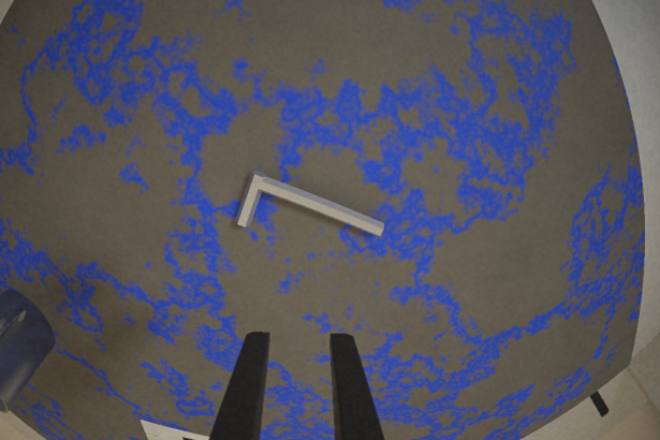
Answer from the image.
Nearest to the fingers out of the hex key at <303, 199> and the spot at pixel <123, 161>?
(A) the hex key at <303, 199>
(B) the spot at pixel <123, 161>
=> (A)
How far is the mug at <8, 351> in front of your fingers, counting only the direction they point?
(A) 3.4 cm
(B) 7.1 cm
=> (B)
Work out how the tool tip must move in its own frame to touch the spot at pixel <414, 421>.
(A) left: 13.4 cm, up: 25.3 cm and forward: 13.3 cm
(B) left: 13.4 cm, down: 25.3 cm and forward: 13.3 cm
(C) right: 13.4 cm, down: 25.3 cm and forward: 13.3 cm
(D) right: 13.4 cm, up: 25.3 cm and forward: 13.3 cm
=> (C)
In the robot's wrist image, does the tool tip move up or down to aim at the mug at <8, 351>?
(A) down
(B) up
=> (A)
Which way is the mug at <8, 351> from the gripper, left or right?
(A) right
(B) left
=> (B)
